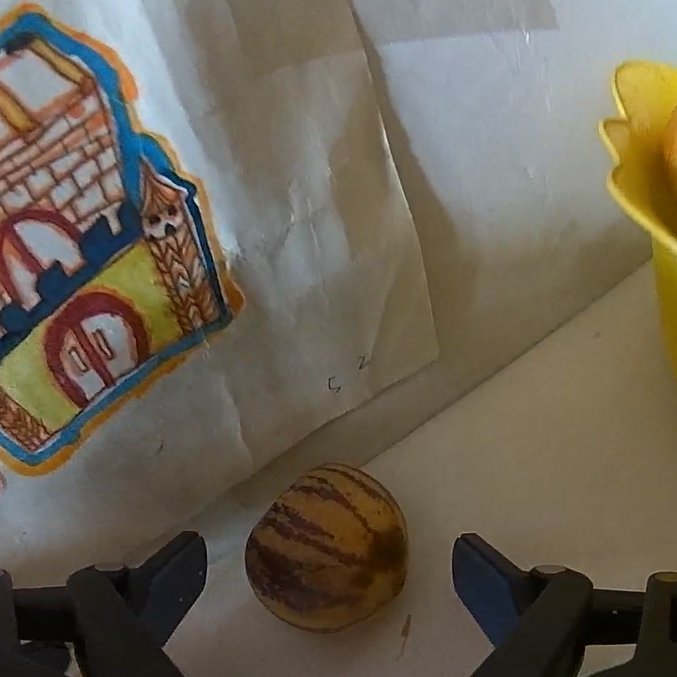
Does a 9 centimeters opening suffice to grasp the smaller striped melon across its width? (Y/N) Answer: Y
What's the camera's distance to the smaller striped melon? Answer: roughly 14.4 centimeters
